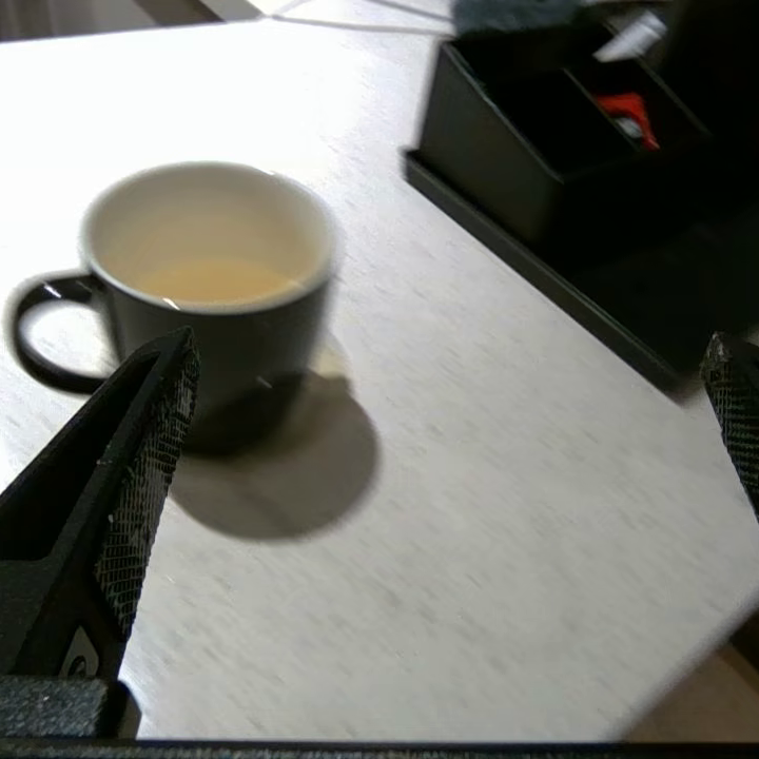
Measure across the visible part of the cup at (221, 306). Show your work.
Actual size ~ 8.9 cm
Opposite edges: (79, 241), (314, 349)
Apparent size = sqrt((314 - 79)**2 + (349 - 241)**2) = 259 px
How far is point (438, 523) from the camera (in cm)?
29.2
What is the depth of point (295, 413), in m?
0.317
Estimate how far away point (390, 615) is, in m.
0.260
